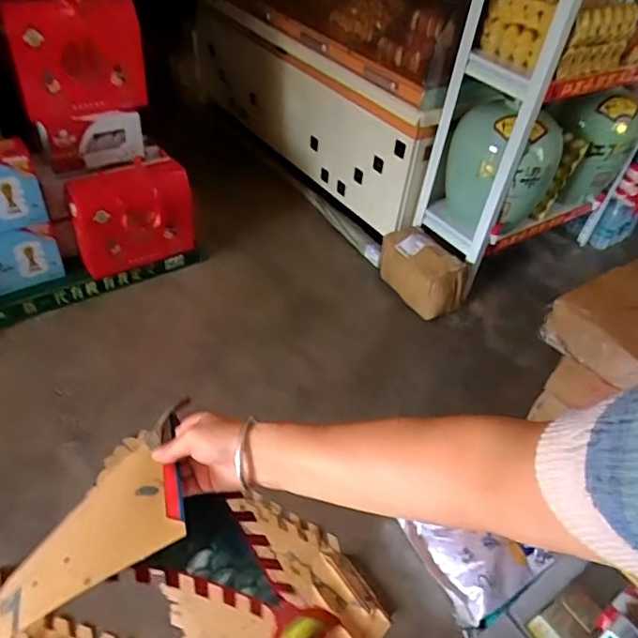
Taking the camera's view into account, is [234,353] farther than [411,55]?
No

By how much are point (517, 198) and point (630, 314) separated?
0.54 m

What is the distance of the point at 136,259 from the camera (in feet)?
5.88

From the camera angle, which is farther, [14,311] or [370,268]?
[370,268]

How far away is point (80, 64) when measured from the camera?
160.3 centimetres

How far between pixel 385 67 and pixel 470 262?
0.73 meters

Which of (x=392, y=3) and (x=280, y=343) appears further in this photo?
(x=392, y=3)

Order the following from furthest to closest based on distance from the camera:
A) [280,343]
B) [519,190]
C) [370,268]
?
[370,268], [280,343], [519,190]

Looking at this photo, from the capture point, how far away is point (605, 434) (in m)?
0.26

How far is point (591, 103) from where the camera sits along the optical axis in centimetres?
150.2

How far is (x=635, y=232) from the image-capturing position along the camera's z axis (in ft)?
6.58

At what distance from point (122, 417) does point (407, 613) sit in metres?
0.85

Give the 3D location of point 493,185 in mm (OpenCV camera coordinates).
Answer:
(540, -413, 1679)

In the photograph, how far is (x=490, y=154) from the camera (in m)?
1.55

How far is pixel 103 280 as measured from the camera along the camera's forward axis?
1.79 metres

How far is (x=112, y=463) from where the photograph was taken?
4.454ft

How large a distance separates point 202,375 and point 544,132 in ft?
3.86

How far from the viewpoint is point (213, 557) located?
2.678ft

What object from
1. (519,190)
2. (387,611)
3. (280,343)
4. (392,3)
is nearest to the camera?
(387,611)

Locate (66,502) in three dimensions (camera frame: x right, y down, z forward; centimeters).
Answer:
(-60.9, 44.2, 131.1)

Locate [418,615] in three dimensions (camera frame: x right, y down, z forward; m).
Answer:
(0.215, 0.638, 1.168)

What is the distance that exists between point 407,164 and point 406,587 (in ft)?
4.26

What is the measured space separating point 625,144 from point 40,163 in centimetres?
187.0
